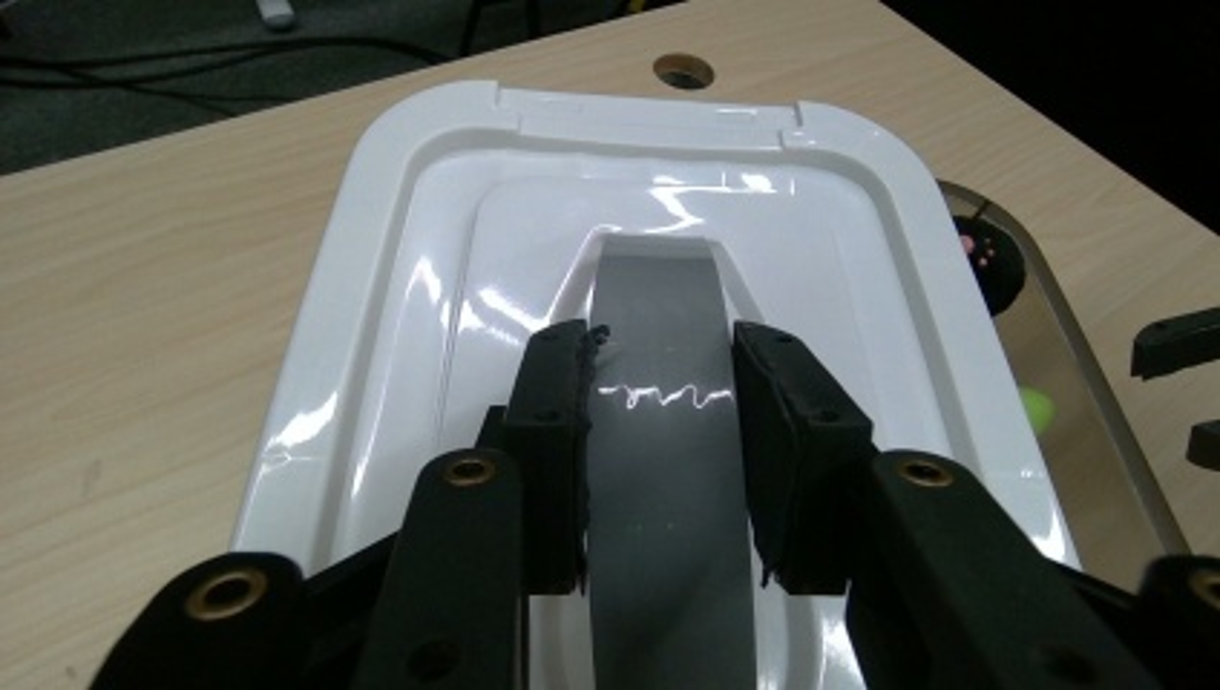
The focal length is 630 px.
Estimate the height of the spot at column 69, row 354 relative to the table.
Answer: Its height is 0.0cm.
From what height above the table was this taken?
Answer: It's 28.9cm up.
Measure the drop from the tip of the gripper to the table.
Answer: I'd estimate 19.1cm.
